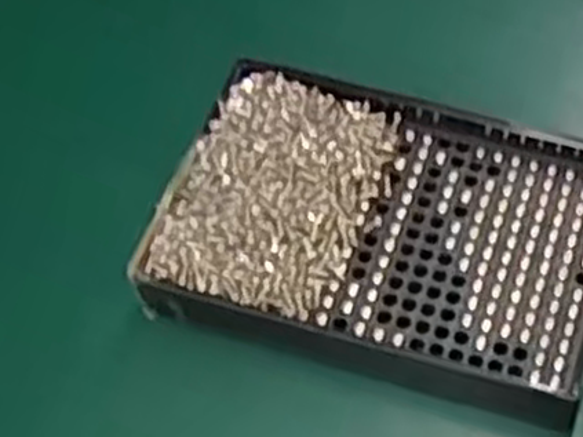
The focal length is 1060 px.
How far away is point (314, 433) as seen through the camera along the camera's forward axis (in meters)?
0.322

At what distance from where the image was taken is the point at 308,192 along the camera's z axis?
0.335 m

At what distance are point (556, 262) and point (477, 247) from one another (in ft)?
0.082

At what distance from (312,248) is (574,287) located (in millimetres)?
82

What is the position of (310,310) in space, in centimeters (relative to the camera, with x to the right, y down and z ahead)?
(0.6, 2.8, 31.9)

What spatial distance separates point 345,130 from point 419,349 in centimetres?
8.0

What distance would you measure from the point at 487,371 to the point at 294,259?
0.068 m

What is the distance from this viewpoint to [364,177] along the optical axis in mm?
341

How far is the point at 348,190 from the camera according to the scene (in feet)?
1.107

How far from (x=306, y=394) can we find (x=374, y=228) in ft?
0.185

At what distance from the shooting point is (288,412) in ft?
1.080

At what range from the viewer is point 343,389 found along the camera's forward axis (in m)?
0.324

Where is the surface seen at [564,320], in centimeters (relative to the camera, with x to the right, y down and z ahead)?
(8.2, 3.1, 31.1)

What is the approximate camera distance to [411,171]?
1.128 ft

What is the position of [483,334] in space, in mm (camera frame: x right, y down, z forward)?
(57, 34, 311)

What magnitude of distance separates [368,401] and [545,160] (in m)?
0.098

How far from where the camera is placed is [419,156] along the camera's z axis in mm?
346

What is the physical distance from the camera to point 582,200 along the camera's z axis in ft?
1.085
